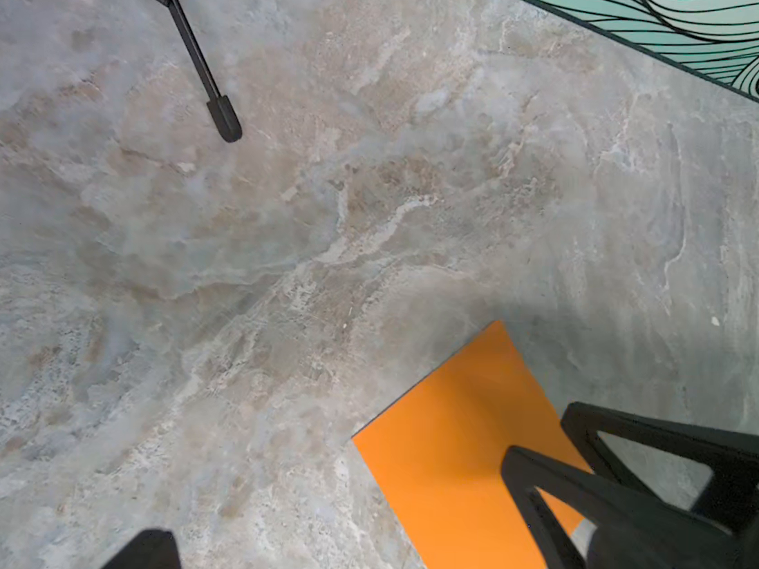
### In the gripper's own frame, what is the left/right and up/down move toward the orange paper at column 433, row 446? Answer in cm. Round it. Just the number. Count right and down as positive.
+3, +10

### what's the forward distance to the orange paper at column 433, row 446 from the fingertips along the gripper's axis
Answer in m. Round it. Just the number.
0.13

